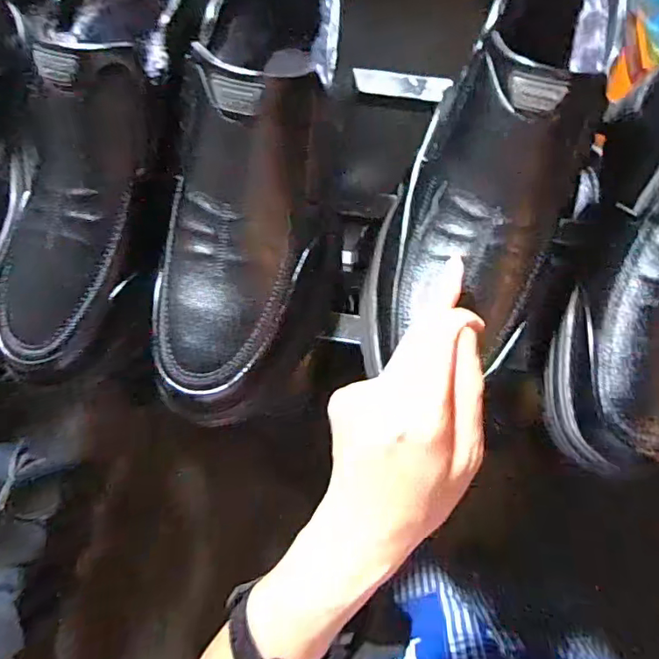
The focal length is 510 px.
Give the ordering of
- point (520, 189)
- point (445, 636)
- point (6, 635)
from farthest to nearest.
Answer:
point (6, 635), point (445, 636), point (520, 189)

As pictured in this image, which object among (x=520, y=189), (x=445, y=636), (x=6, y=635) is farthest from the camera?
(x=6, y=635)

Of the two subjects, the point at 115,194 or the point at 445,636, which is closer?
the point at 115,194

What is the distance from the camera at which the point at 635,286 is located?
0.935 ft

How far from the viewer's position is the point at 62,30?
0.285 metres

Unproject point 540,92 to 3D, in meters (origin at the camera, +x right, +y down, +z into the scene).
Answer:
(0.103, -0.117, 0.238)

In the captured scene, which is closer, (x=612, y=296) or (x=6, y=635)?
(x=612, y=296)

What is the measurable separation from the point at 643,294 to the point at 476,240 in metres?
0.096

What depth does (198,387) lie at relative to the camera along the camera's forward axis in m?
0.302

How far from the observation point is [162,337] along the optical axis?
0.300m

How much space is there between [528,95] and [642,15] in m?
1.271

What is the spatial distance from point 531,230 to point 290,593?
0.798 feet

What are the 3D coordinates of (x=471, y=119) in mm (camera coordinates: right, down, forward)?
(80, -121, 277)

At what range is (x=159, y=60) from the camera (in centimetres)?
26.9

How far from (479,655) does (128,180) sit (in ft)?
1.595

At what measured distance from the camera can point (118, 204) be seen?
0.295m

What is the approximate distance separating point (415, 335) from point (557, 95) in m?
0.135

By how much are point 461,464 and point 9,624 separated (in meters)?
1.165

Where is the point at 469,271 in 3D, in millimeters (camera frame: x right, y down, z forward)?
(81, -36, 293)

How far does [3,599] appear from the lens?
1.031 m

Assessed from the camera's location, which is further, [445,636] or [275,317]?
[445,636]

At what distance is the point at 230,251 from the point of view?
11.59 inches

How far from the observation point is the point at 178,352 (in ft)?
0.981
